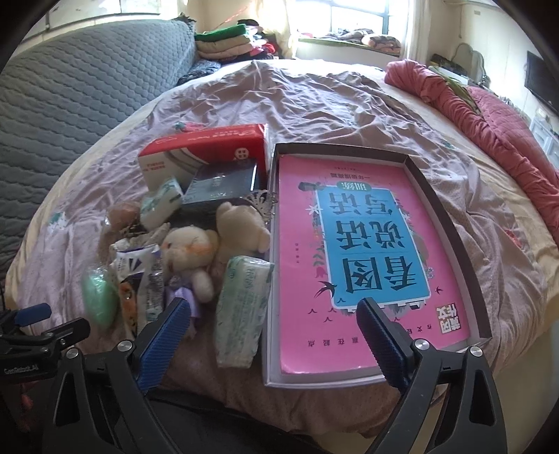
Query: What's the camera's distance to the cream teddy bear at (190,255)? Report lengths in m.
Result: roughly 0.171 m
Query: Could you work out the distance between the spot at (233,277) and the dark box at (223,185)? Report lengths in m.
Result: roughly 0.106 m
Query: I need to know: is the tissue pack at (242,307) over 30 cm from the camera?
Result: no
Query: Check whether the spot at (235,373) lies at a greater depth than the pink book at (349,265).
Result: no
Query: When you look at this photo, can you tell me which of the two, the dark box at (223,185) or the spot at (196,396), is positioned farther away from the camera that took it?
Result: the dark box at (223,185)
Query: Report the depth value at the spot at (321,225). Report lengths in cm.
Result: roughly 24.0 cm
